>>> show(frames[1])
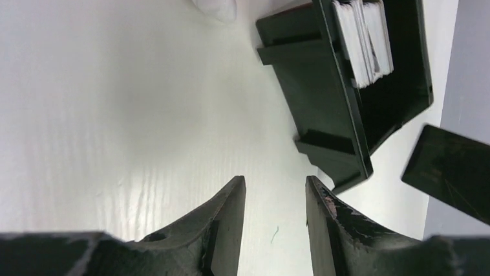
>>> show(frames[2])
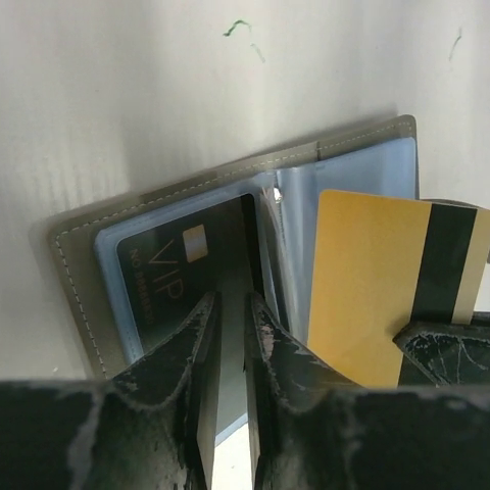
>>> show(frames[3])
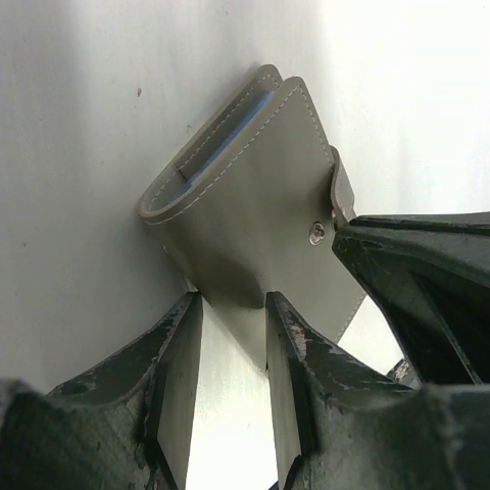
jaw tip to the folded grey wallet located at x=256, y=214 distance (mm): 31
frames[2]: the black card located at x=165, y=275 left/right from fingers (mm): 21 to the left
